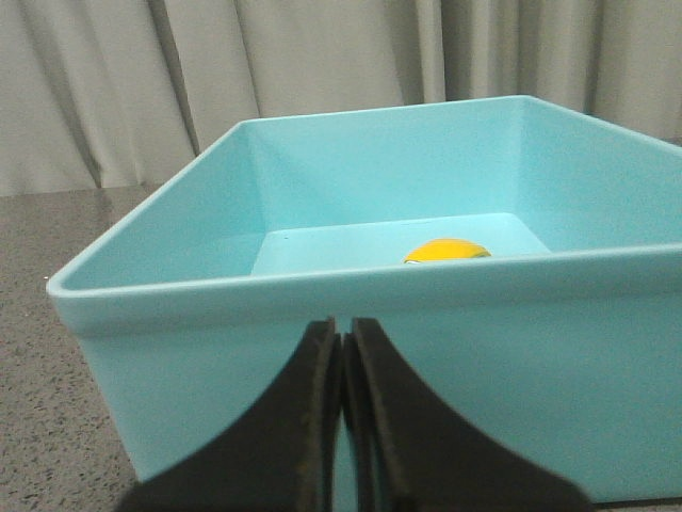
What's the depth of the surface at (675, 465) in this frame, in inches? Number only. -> 7.0
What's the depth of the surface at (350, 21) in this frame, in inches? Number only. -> 24.4
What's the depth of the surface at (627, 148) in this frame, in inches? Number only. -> 10.8
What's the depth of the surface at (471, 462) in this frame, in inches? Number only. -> 2.5
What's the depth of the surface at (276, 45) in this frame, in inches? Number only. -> 25.1
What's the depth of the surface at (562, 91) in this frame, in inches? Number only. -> 25.7
